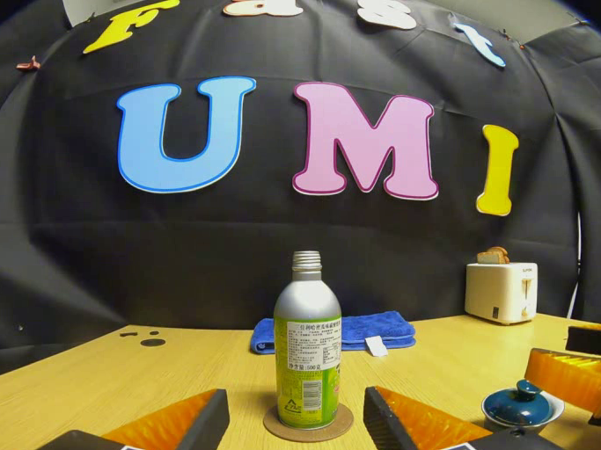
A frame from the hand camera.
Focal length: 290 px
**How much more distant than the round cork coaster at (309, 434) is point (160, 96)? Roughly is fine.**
35 centimeters

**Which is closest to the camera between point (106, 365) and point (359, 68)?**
Point (106, 365)

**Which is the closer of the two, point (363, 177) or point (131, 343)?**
Point (131, 343)

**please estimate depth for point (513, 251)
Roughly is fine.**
61 centimeters

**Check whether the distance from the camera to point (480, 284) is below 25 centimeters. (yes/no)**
No

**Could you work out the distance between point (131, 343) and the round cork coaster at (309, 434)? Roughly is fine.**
45 centimeters

